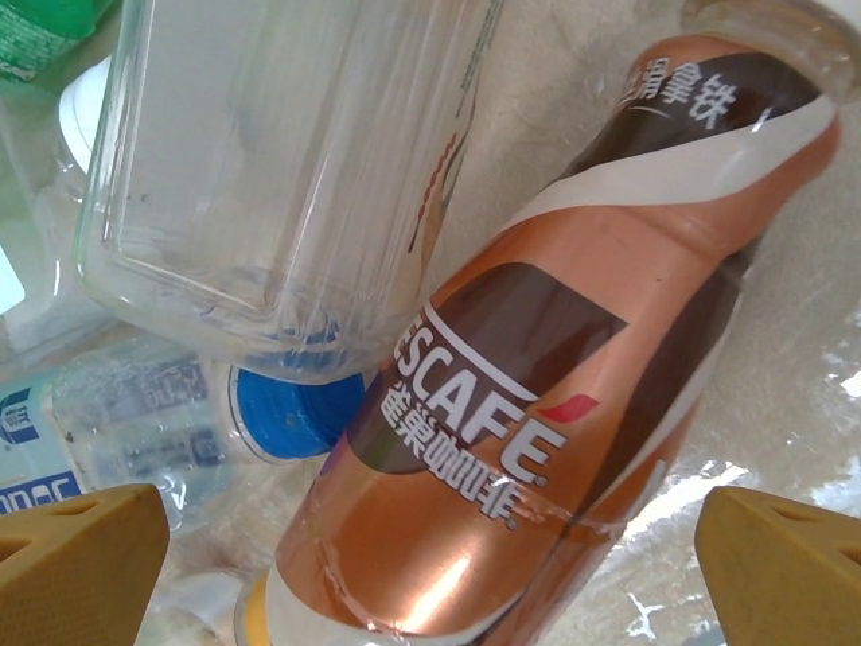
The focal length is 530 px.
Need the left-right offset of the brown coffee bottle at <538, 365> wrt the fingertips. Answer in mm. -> right by 17 mm
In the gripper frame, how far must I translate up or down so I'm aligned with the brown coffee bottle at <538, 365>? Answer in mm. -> up by 29 mm
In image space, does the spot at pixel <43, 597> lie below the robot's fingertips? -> yes
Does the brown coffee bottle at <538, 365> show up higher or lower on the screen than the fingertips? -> higher
